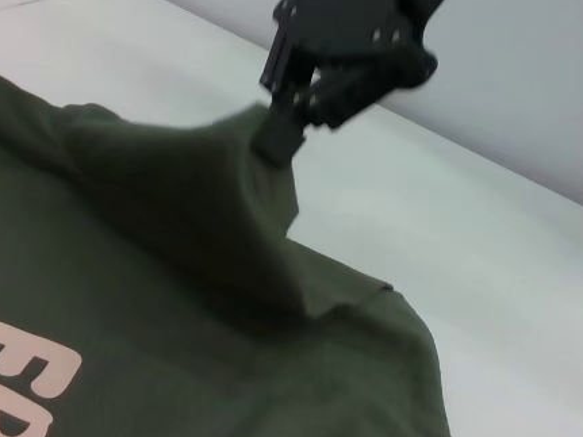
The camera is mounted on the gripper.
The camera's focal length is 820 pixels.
Hey, which is nearer the camera, the spot at pixel (559, 100) or the spot at pixel (39, 181)?
[A] the spot at pixel (559, 100)
[B] the spot at pixel (39, 181)
B
Is the spot at pixel (575, 191) at a shallower depth than the spot at pixel (288, 302)?
[A] Yes
[B] No
B
What's the depth to the spot at pixel (559, 0)?
[A] 35.8 cm
[B] 150.1 cm
[C] 73.3 cm
C
